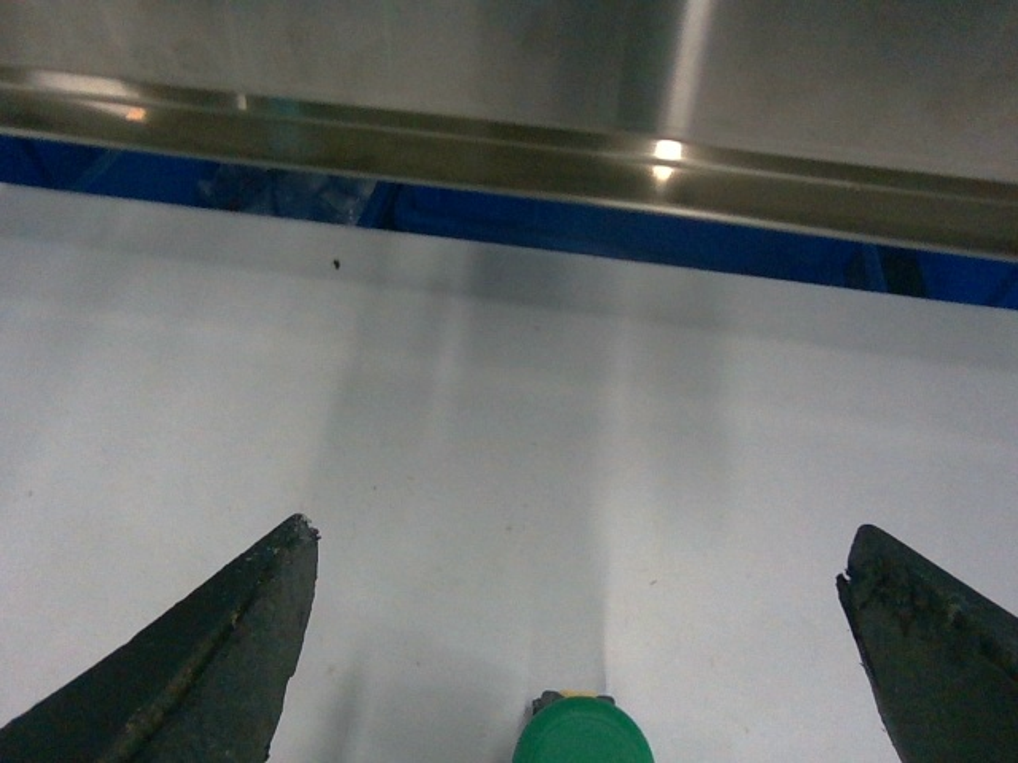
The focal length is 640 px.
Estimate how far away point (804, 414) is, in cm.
30.1
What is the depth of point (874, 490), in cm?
28.3
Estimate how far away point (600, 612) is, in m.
0.255
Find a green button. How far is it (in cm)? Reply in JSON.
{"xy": [586, 732], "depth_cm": 16.3}
